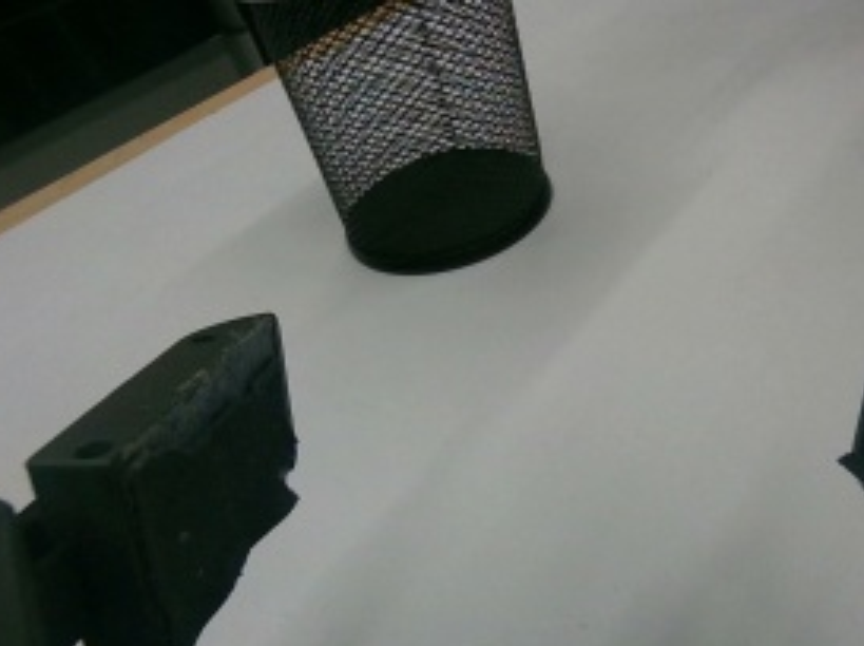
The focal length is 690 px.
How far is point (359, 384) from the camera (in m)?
0.213
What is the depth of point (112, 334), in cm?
26.4
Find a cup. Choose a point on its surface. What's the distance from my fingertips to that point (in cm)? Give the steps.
Where the fingertips would meet: at (586, 392), depth ≈ 11.2 cm
Cup: at (419, 128), depth ≈ 21.8 cm
Ahead = object depth - fingertip depth = 21.8 - 11.2 = 10.6 cm
Right of the fingertips ≈ -4.4 cm
Down from the fingertips ≈ -8.2 cm
Total distance = sqrt(ahead^2 + right^2 + down^2) = sqrt(10.6^2 + (-4.4)^2 + (-8.2)^2) = 14.1 cm
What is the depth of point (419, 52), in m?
0.201
